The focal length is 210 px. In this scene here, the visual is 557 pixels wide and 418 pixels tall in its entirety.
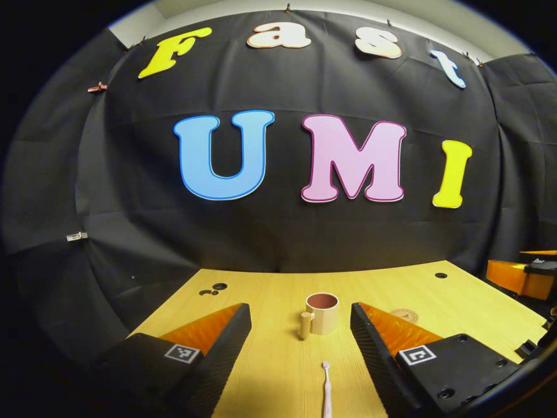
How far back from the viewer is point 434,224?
0.635 m

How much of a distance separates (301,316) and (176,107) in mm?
800

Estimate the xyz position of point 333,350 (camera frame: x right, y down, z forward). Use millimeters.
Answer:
(103, 334, 318)

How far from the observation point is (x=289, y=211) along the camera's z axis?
653 millimetres

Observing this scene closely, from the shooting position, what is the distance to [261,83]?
21.86 inches

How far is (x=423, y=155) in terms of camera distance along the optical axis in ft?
1.868

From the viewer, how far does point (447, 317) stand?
0.328 m

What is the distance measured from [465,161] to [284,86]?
767 mm

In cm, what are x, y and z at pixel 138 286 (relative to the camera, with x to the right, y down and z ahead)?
(-55.5, 32.7, 60.5)

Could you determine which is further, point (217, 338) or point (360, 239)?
point (360, 239)

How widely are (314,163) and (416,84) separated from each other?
0.560 meters

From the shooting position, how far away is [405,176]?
596 millimetres

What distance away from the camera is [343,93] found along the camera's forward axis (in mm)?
549

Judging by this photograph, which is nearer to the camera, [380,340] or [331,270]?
[380,340]

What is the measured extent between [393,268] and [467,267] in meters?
0.451

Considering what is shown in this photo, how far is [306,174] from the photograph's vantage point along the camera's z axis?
61.7 cm
